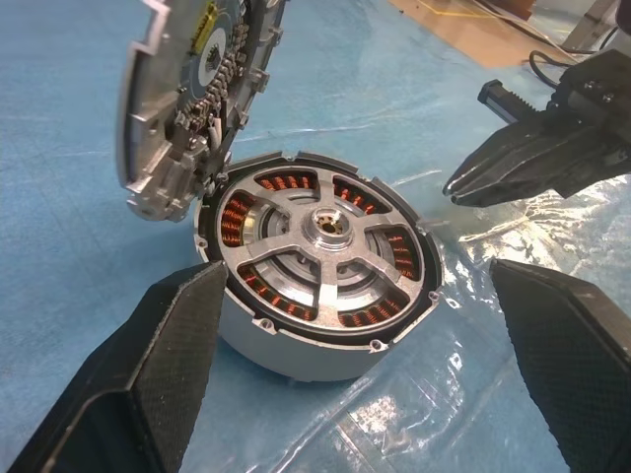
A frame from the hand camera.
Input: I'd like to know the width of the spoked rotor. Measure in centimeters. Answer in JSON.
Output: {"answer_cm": 8}
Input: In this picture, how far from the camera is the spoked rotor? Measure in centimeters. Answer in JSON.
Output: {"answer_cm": 14}
